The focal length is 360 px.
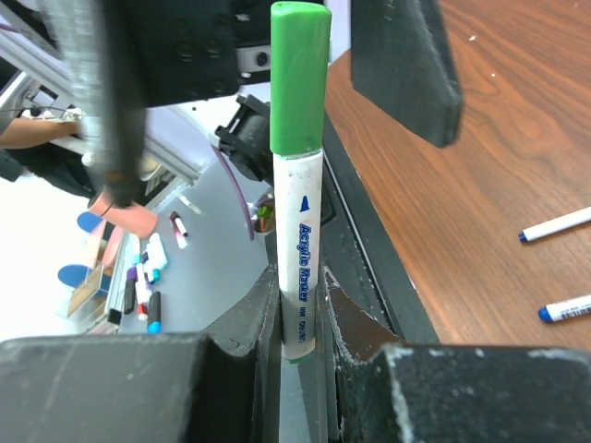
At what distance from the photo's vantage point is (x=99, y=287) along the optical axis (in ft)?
6.981

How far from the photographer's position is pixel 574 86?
0.344 metres

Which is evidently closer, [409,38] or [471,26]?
[409,38]

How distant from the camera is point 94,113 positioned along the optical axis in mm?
77

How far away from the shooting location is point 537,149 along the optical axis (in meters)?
0.337

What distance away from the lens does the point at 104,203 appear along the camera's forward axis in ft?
2.454

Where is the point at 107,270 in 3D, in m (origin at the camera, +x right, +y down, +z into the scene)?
(-1.202, 0.268, 2.218)

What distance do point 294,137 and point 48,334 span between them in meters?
2.598

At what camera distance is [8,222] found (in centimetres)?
233.0

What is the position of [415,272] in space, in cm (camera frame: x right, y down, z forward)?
(11.1, 4.5, 35.9)

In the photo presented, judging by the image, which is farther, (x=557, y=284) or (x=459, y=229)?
(x=459, y=229)

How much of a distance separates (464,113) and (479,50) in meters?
0.103

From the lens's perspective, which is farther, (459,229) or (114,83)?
(459,229)

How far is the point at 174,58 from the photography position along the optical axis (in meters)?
0.135

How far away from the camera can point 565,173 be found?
0.311 meters

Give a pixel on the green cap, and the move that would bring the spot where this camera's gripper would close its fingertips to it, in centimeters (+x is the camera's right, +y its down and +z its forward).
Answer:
(300, 74), offset (0.1, -4.9, -7.6)

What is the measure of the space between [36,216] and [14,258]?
0.372 m

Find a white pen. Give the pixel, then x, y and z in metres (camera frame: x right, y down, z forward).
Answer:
(300, 249), at (-0.001, 0.006, 0.103)

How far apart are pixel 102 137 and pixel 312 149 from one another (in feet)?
0.151
